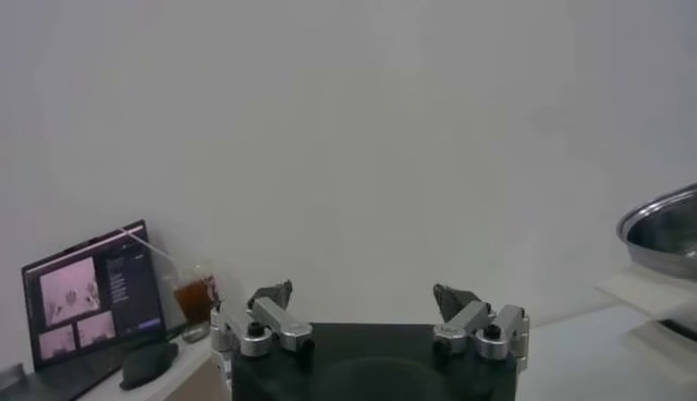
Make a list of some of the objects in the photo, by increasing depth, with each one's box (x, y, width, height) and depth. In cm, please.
- silver metal bowl: [617, 184, 80, 96], 39.5 cm
- black laptop: [0, 221, 166, 180], 80.3 cm

